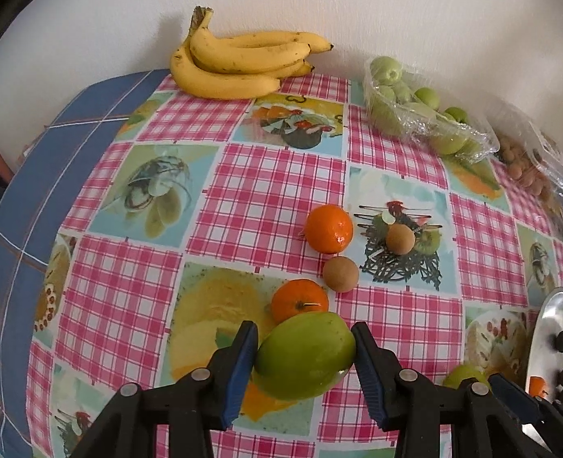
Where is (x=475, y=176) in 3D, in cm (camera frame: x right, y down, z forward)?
(25.6, -8.0, 25.7)

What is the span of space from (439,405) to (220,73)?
370 mm

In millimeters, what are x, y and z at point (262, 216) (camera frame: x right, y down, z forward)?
(-16, -10, 211)

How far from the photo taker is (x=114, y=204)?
0.701ft

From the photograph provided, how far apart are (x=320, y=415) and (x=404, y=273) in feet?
0.437

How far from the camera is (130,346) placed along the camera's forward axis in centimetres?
15.4

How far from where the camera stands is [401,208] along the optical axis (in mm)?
222

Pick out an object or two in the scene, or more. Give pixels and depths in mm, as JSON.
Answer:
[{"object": "table", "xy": [280, 202], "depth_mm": 218}, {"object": "tablecloth", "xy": [256, 202], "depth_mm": 217}, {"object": "green mango", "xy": [305, 357], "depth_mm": 91}, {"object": "bananas", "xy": [239, 65], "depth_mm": 260}]

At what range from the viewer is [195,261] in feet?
0.620

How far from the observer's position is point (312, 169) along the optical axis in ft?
0.776

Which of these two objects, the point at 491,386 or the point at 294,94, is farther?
the point at 294,94

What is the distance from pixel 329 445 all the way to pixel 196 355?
11.7 centimetres

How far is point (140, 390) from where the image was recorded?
0.063 metres

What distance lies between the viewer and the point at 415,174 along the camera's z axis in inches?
9.54

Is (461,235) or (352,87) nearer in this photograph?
(461,235)

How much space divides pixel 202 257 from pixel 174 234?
0.116 ft

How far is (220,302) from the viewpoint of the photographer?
175mm
